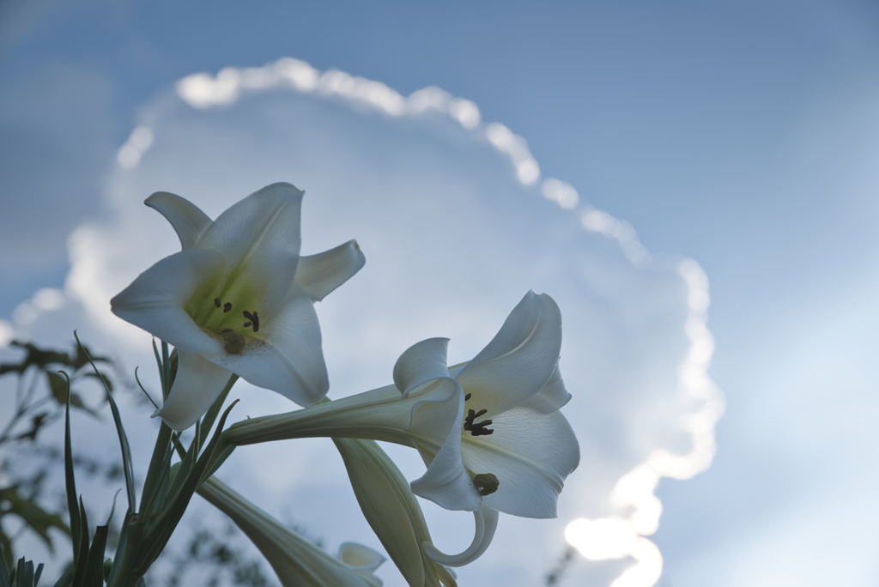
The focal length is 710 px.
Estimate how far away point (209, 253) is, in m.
0.333
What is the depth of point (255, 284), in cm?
34.8
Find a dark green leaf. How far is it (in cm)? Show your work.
Location: (71, 478)
Endpoints: (63, 371), (75, 559)
Apparent span = sqrt((75 - 63)^2 + (559 - 371)^2) = 188 px
Actual span ≈ 8.3 cm
Distance from the camera = focal length * actual span / apparent span = 710 * 8.3 / 188 = 31.3 cm
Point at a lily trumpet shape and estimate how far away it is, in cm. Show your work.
Location: (464, 418)
Endpoints: (224, 434), (559, 413)
Apparent span = sqrt((559 - 224)^2 + (434 - 413)^2) = 336 px
Actual span ≈ 15.7 cm
Distance from the camera = focal length * actual span / apparent span = 710 * 15.7 / 336 = 33.2 cm
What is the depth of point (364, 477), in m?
0.357
